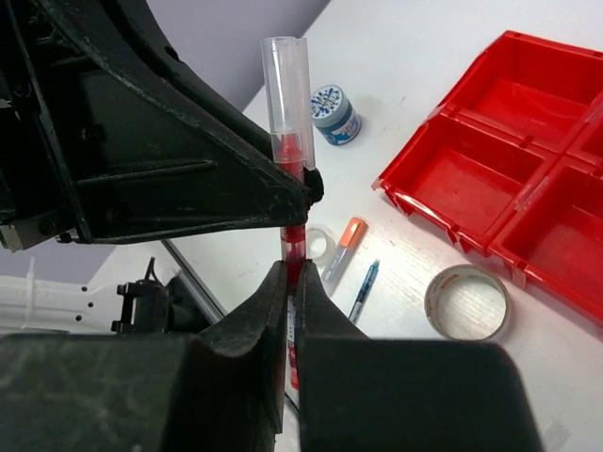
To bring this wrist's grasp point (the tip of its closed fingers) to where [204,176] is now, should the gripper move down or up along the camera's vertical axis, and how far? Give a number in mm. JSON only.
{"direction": "up", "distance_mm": 35}

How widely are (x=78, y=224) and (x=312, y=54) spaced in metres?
0.674

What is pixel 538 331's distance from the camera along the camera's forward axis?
382mm

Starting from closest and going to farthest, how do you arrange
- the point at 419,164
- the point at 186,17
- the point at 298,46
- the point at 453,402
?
1. the point at 453,402
2. the point at 298,46
3. the point at 419,164
4. the point at 186,17

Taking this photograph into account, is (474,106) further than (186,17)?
No

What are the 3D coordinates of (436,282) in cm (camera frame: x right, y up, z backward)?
(14.2, -6.7, -41.2)

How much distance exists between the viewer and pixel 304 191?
12.5 centimetres

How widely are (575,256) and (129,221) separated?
16.97 inches

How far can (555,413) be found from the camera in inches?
13.83

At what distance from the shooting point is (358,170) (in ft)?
1.845

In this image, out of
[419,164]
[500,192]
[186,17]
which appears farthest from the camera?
[186,17]

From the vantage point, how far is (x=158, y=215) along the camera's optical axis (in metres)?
0.137

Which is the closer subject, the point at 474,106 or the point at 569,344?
the point at 569,344

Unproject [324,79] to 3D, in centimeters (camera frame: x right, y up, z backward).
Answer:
(2.7, 26.1, -67.1)

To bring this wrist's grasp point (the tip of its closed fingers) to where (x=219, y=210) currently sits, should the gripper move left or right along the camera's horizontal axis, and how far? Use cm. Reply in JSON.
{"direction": "left", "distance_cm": 2.6}

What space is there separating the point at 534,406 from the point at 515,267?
14.2 centimetres

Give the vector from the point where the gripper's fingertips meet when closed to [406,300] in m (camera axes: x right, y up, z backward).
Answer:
(0.126, -0.077, -0.309)

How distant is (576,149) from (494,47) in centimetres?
19.3

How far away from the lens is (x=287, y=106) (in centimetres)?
12.0

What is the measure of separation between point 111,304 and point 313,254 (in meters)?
0.273

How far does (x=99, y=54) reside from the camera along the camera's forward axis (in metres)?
0.110

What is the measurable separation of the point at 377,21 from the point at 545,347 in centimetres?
58.5

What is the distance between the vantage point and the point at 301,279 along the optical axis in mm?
122

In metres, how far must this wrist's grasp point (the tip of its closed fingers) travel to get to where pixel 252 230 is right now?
0.480

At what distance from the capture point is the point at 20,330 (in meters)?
0.405

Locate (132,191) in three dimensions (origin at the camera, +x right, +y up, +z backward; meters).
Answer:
(-0.065, 0.012, -0.135)

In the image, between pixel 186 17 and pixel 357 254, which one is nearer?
pixel 357 254
